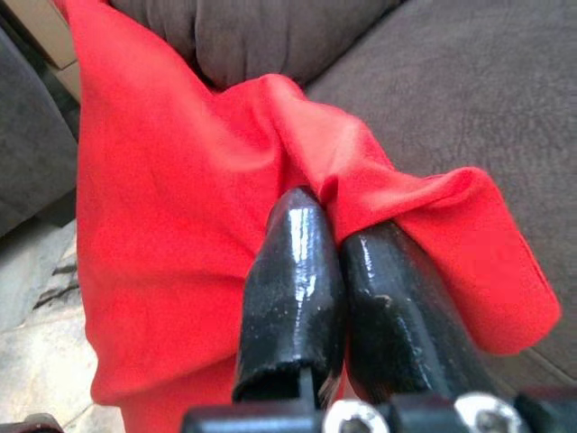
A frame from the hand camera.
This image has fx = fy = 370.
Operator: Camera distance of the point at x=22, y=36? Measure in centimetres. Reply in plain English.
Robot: The z-distance from the camera to the point at x=22, y=36 is 86 cm.
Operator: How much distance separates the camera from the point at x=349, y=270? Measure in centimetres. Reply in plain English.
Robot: In camera coordinates, the point at x=349, y=270 has a depth of 6 cm.
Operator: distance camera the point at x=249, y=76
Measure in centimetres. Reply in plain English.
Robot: The distance between the lens and the point at x=249, y=76 is 24 cm.
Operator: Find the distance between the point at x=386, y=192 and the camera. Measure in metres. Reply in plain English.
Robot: The z-distance from the camera to the point at x=386, y=192 is 0.07 m.
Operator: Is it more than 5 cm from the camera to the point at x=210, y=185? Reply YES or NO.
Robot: YES
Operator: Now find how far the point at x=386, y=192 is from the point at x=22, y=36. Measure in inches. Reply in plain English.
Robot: The point at x=386, y=192 lies at a distance from the point at x=22, y=36 of about 43 in.
